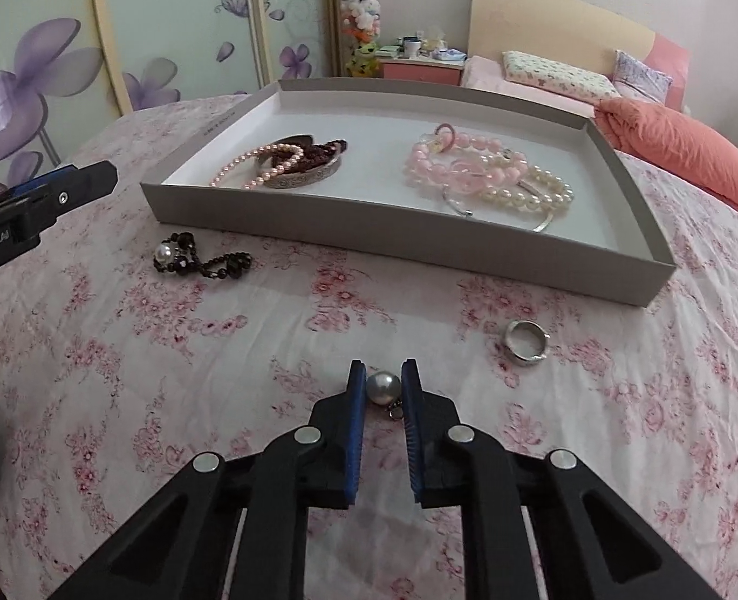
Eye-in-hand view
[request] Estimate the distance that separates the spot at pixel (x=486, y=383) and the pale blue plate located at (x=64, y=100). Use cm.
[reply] I can't spot any pale blue plate.
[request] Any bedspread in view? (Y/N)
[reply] Y
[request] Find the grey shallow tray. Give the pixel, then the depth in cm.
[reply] (x=331, y=231), 16.2 cm
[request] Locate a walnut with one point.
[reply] I don't see the walnut anywhere in the frame.
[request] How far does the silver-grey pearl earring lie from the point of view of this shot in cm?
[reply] About 11.9 cm
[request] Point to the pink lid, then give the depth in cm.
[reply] I don't see a pink lid.
